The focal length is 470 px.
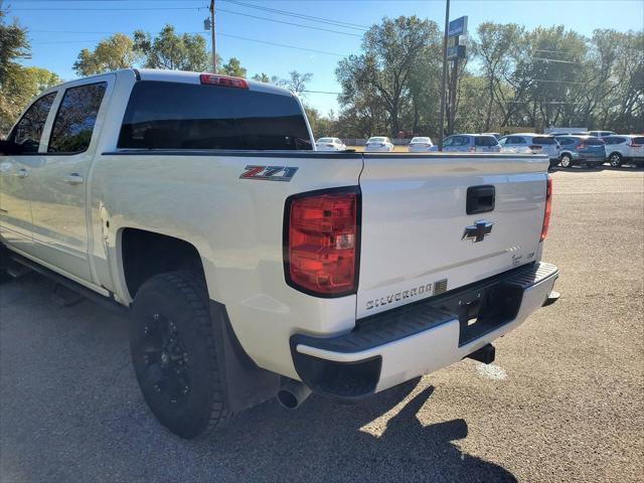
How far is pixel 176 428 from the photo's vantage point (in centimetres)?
266

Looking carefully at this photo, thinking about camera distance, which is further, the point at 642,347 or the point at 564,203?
the point at 564,203

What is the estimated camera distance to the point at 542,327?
14.2 ft

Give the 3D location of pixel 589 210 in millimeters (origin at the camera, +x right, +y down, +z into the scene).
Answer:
(6155, -707, 10906)

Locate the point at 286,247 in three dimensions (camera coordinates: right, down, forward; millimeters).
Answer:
(-149, 23, 1970)

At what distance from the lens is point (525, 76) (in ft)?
213

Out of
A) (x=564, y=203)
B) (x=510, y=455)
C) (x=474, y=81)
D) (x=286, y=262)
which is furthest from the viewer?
(x=474, y=81)

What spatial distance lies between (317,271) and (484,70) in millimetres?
71974

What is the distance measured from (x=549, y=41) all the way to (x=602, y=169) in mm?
44941

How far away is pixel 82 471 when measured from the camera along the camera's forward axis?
246cm

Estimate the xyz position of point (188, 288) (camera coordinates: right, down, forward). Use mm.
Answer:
(-709, 249, 2518)

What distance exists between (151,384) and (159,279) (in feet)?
2.16

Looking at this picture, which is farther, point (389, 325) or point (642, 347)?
point (642, 347)

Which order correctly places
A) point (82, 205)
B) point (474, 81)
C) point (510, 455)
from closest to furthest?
1. point (510, 455)
2. point (82, 205)
3. point (474, 81)

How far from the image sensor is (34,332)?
13.7 ft

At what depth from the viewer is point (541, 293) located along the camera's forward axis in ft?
9.62

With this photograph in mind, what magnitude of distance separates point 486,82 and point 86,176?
7229 centimetres

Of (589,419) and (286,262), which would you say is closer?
(286,262)

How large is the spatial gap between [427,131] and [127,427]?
215 feet

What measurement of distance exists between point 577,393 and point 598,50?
244 feet

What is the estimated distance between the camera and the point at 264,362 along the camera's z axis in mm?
2229

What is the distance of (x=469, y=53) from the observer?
61562mm

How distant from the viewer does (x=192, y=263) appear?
2883 mm
